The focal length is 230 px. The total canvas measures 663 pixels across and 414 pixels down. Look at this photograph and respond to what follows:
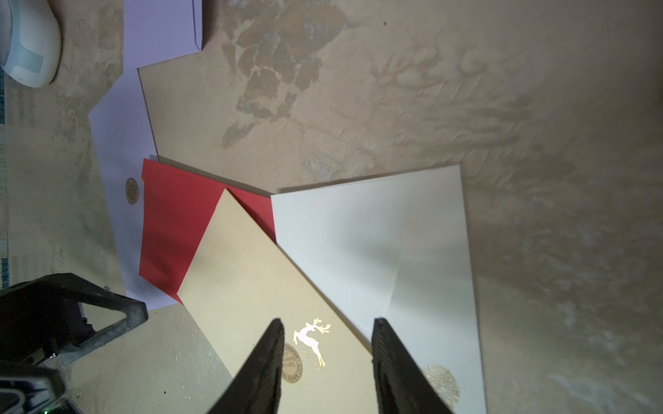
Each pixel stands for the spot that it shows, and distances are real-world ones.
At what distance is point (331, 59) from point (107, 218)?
11.85 inches

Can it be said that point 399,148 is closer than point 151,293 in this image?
Yes

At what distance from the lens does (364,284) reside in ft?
0.441

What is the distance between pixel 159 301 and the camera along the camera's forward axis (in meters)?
0.228

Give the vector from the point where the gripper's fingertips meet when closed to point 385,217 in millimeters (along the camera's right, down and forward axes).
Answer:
(31, -44, 33)

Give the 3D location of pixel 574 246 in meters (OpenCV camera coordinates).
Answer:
(0.101, 0.016, 0.095)

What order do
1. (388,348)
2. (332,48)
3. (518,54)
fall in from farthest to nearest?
(332,48)
(518,54)
(388,348)

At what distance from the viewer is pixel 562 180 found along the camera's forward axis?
0.315 ft

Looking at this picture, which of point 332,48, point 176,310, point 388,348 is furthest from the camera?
point 176,310

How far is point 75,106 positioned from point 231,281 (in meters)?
0.315

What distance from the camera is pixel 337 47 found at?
0.136 m

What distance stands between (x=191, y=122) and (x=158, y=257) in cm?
12.5

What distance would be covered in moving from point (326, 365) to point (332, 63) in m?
0.173

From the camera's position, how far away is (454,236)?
4.48 inches

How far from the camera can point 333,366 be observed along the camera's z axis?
0.145 m

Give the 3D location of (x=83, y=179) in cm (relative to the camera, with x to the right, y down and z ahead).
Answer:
(-30.4, -2.9, 29.0)

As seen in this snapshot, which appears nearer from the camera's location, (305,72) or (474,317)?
(474,317)

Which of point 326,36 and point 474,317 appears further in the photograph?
point 326,36

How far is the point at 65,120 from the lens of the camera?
0.306 metres

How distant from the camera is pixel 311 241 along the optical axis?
148 mm

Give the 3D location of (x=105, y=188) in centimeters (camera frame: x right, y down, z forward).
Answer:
(-25.2, -1.7, 26.4)

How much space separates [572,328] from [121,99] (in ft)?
1.236

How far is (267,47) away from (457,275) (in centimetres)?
17.4

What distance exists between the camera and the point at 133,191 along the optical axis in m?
0.236

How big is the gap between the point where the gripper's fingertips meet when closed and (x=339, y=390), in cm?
7.5

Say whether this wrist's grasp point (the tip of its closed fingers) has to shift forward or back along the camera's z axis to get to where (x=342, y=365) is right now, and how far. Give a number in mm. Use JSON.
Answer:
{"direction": "forward", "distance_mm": 47}

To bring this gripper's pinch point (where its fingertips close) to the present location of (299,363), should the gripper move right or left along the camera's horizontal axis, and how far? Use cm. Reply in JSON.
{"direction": "left", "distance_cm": 1.9}
